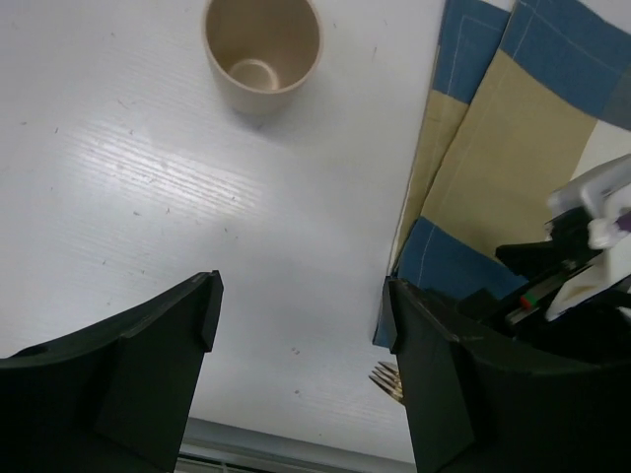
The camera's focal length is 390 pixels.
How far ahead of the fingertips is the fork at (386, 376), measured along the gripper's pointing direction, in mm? 59 mm forward.
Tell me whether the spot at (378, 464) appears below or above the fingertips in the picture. In the picture, the spot at (378, 464) is below the fingertips.
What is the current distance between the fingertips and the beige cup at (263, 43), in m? About 0.256 m.
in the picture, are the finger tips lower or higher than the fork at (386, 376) In the picture, the finger tips appear higher than the fork at (386, 376).
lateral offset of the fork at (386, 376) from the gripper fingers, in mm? About 77 mm right, I think.
